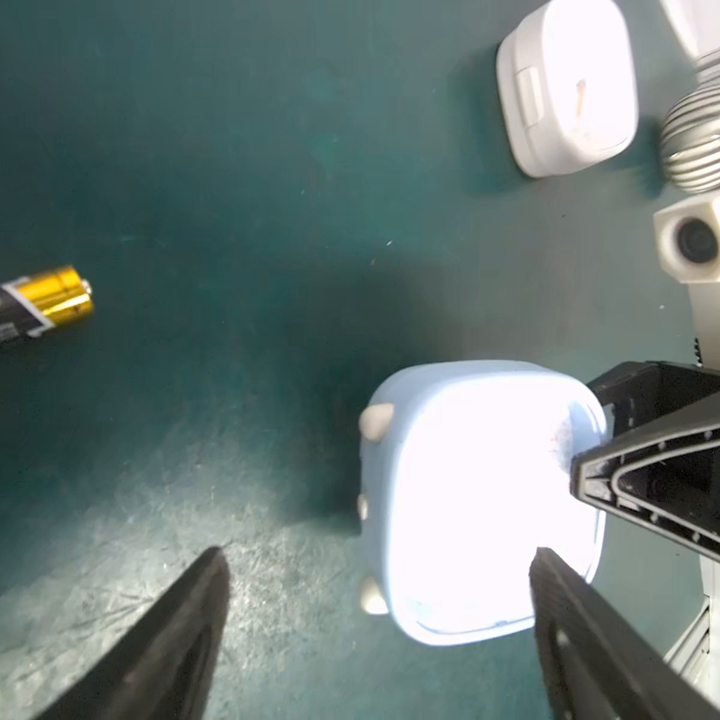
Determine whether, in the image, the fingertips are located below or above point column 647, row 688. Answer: In the image, the fingertips are above point column 647, row 688.
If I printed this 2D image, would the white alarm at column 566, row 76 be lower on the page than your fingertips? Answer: No.
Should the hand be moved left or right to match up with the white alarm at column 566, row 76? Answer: My answer: right.
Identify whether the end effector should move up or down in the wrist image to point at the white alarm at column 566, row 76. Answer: I'd say up.
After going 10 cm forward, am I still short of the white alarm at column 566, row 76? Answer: Yes.
